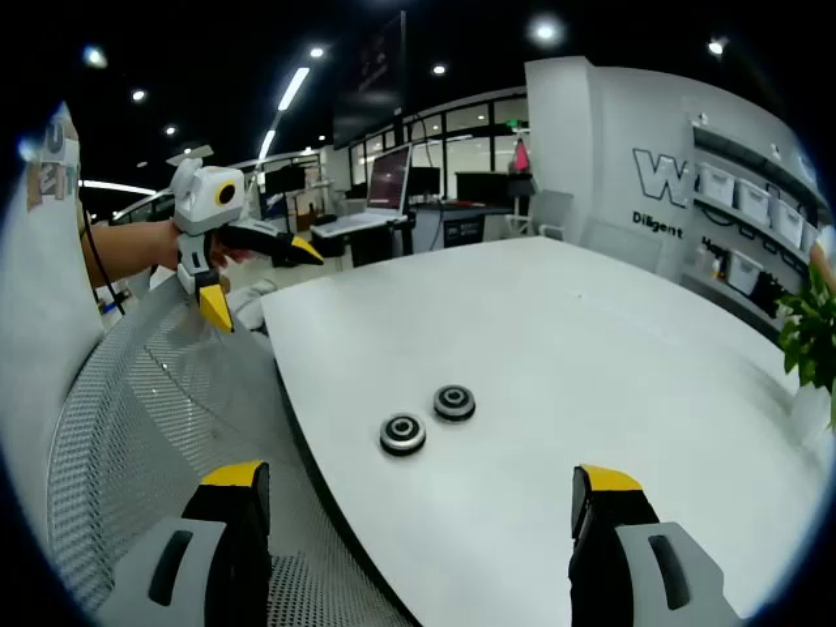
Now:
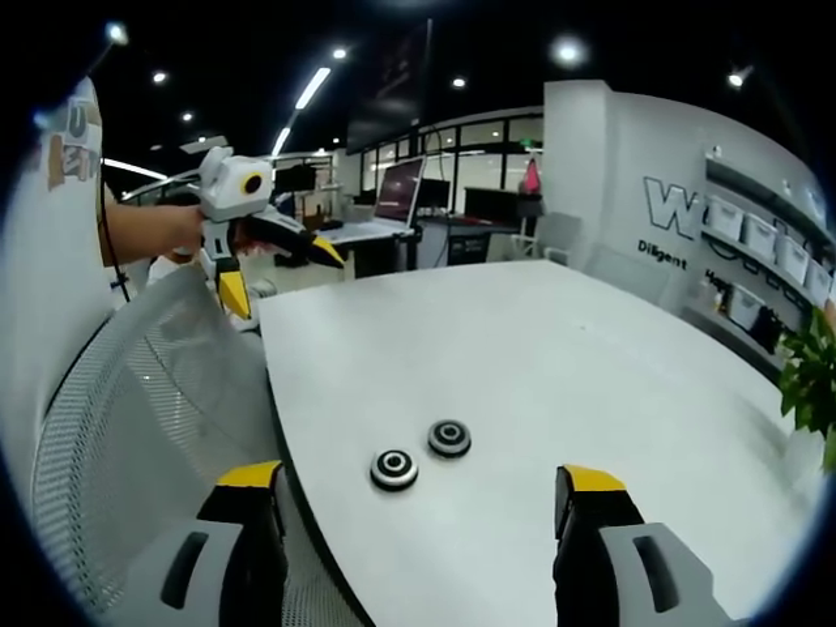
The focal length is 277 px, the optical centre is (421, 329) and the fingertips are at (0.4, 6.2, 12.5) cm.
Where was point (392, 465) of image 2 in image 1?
[400, 430]
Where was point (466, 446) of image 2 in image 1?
[471, 408]
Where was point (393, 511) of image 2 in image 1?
[403, 476]
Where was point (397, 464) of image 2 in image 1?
[405, 429]
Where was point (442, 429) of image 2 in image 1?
[446, 393]
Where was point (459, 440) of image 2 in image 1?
[463, 403]
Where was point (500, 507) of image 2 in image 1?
[509, 468]
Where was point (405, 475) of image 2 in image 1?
[413, 439]
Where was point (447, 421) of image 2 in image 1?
[451, 386]
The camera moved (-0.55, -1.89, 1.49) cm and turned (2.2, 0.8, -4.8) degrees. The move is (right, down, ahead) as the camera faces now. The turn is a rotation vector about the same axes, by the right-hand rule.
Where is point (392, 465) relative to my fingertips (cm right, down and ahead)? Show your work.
Same point in image 1: (400, 430)
Lens distortion: too large to triangulate
Estimated depth ≈ 22.1 cm
Right of the camera ≈ -2.6 cm
Down from the camera ≈ 11.9 cm
From the fingertips = (right, down, depth) - fingertips = (-2.6, 11.9, 22.1) - (0.4, 6.2, 12.5) = (-3.0, 5.7, 9.6) cm
Would closing now pinch that exact spot? no
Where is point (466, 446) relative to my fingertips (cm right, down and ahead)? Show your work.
Same point in image 1: (471, 408)
Lens distortion: too large to triangulate
Estimated depth ≈ 25.3 cm
Right of the camera ≈ 4.4 cm
Down from the camera ≈ 11.4 cm
From the fingertips = (right, down, depth) - fingertips = (4.4, 11.4, 25.3) - (0.4, 6.2, 12.5) = (4.0, 5.2, 12.8) cm
Would closing now pinch that exact spot? no
